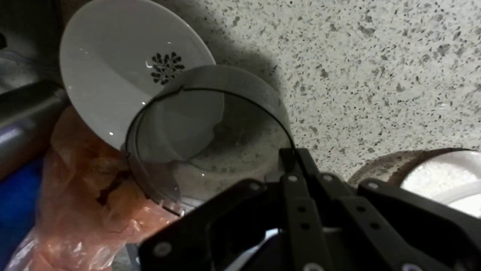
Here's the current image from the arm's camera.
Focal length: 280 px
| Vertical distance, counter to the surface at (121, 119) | 4.1 cm |
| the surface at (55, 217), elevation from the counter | 10.7 cm |
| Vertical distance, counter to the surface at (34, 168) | 7.5 cm |
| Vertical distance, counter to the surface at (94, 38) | 4.3 cm |
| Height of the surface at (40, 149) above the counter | 6.2 cm |
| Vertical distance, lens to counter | 26.9 cm |
